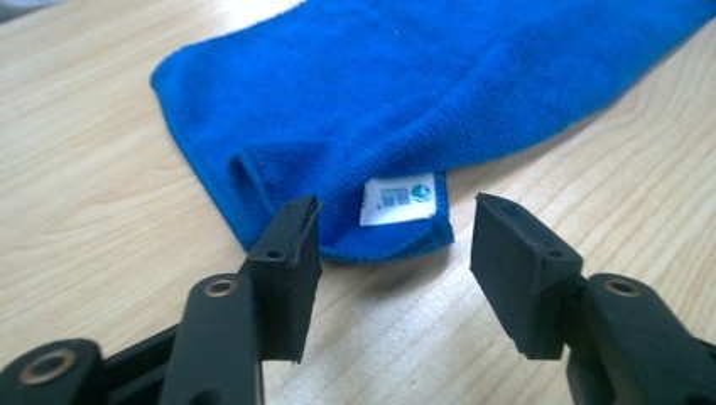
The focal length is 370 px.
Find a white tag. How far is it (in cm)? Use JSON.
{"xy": [399, 198], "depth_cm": 15.1}
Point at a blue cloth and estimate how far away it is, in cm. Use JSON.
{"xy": [358, 90], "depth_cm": 19.6}
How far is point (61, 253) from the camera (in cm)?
15.6
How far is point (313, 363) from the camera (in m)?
0.122
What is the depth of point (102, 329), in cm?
13.5
